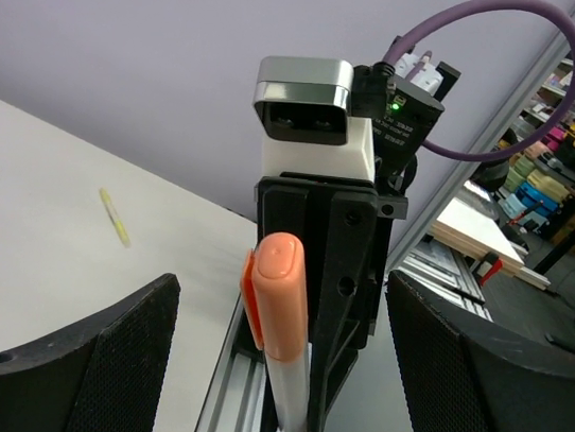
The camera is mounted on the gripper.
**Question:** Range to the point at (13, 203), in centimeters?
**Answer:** about 58.9 cm

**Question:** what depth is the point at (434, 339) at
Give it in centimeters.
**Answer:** about 9.9 cm

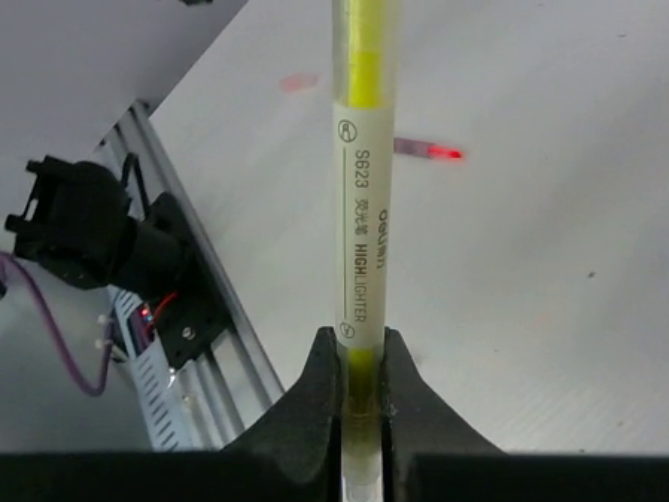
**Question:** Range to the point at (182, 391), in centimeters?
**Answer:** about 49.5 cm

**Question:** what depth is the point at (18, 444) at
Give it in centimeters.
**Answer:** about 62.0 cm

